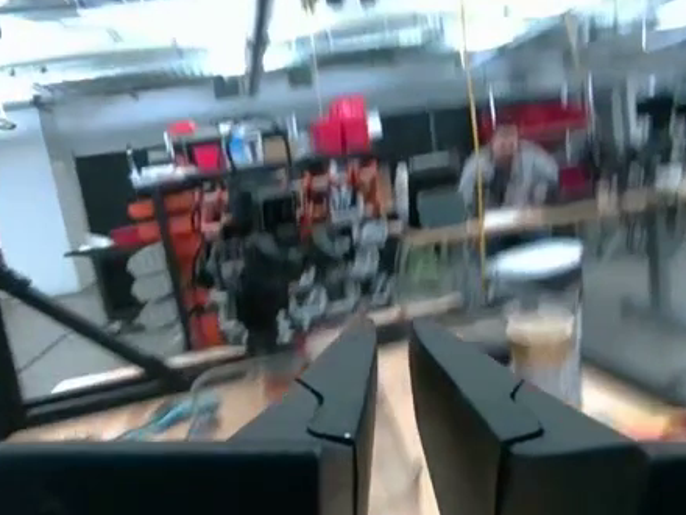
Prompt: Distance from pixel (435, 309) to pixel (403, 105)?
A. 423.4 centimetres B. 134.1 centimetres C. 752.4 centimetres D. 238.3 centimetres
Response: A

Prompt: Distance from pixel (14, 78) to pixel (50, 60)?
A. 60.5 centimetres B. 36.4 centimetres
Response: B

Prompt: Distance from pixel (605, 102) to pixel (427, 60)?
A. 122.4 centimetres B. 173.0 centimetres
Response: B

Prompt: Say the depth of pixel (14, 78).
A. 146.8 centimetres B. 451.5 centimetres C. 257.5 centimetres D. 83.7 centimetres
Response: B

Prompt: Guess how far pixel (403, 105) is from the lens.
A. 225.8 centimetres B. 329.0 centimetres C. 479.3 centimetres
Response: C

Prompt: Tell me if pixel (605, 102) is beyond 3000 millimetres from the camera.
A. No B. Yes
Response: B

